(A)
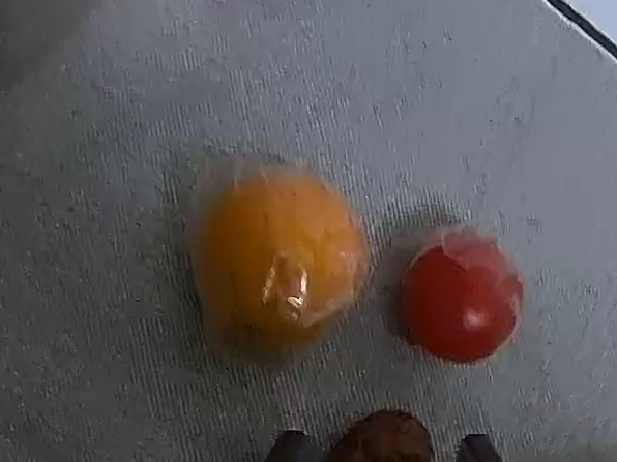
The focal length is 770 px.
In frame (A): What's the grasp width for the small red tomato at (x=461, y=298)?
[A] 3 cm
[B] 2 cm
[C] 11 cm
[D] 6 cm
A
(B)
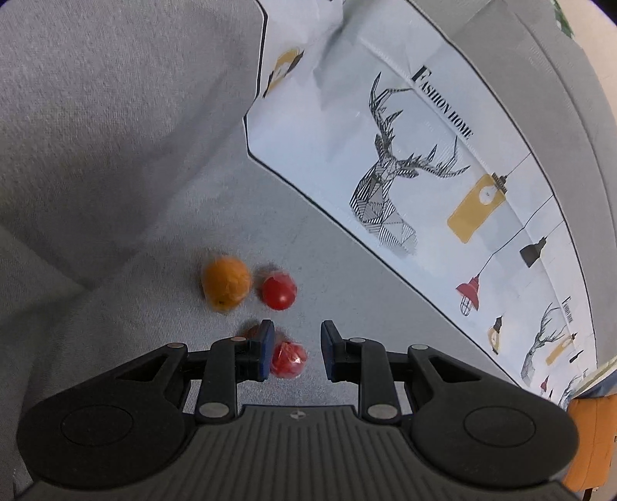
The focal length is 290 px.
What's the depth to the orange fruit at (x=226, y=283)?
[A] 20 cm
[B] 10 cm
A
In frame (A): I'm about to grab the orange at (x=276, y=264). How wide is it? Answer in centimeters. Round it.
4 cm
